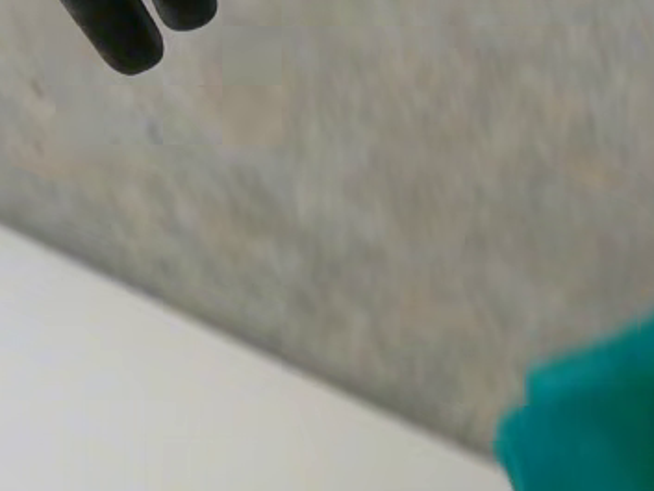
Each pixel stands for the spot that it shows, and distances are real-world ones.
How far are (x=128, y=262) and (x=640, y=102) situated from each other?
1.403ft

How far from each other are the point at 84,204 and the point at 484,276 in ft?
1.066

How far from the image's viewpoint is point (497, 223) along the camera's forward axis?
57.8 cm

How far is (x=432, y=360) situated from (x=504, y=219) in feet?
0.438

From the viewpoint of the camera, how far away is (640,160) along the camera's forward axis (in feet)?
1.840

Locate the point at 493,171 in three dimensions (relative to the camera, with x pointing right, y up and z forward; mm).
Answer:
(133, 59, 569)

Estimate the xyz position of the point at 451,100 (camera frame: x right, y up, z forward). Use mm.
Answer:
(97, 112, 559)

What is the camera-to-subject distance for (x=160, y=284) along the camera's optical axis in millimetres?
606

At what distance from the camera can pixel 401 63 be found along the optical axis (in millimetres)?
554

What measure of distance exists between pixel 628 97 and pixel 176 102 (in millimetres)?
352

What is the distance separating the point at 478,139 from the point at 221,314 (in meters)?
0.252

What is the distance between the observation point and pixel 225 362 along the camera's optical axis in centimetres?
58.1

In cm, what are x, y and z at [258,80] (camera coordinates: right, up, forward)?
(-5.1, 12.6, 56.3)

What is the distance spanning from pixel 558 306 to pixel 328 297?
191 millimetres

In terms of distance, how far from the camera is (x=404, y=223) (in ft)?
1.909

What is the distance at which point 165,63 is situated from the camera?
0.565 metres

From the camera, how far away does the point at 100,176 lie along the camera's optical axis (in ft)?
1.931

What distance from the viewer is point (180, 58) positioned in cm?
56.3
